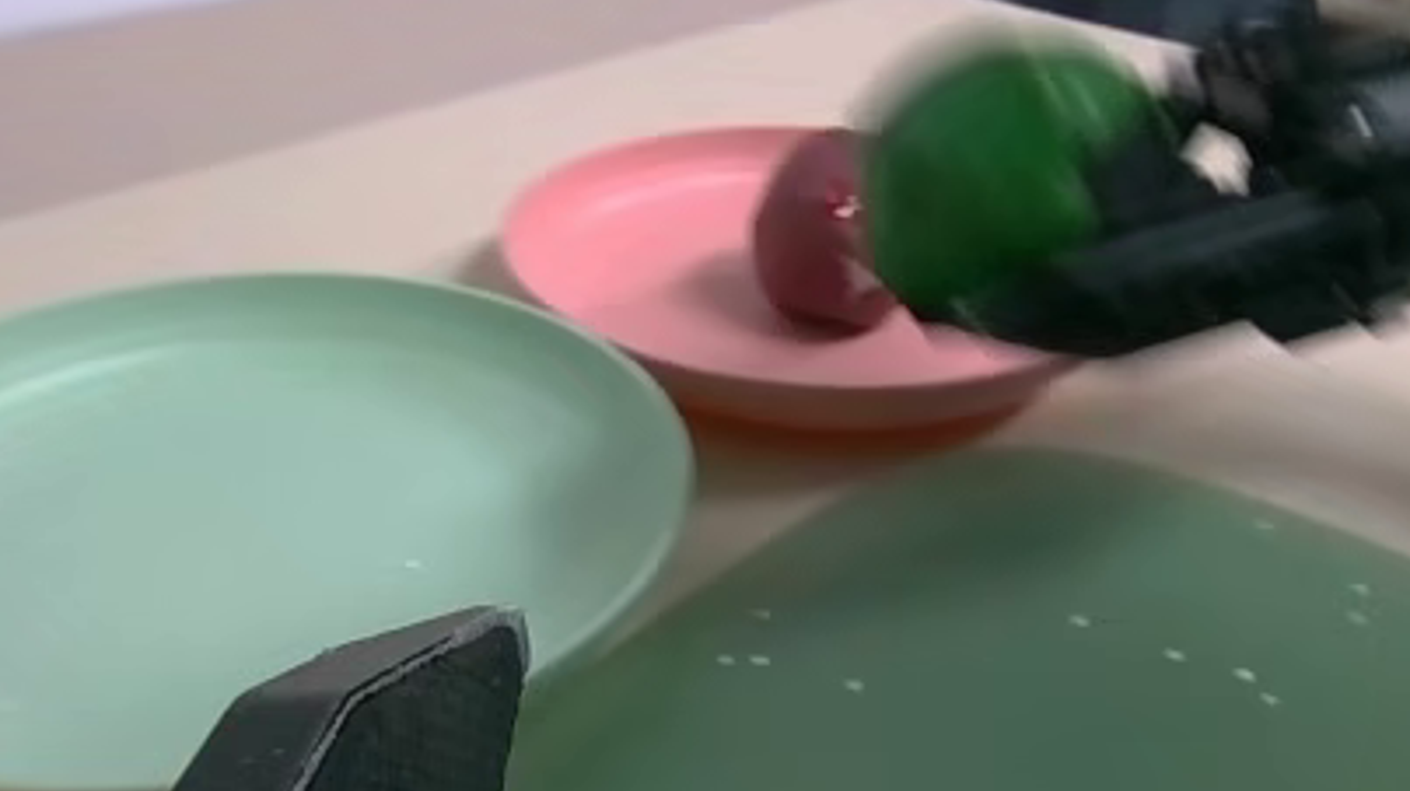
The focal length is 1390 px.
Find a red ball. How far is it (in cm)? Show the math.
Pixel: (816, 229)
Edges: (792, 144), (838, 338)
Size in the image = √((838 - 792)² + (338 - 144)²) = 199 px
True size ≈ 5.7 cm
Depth = focal length · true size / size in the image = 1390 · 5.7 / 199 = 39.8 cm
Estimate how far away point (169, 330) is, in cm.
35.7
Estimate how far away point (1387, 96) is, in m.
0.28
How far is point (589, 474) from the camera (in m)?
0.33
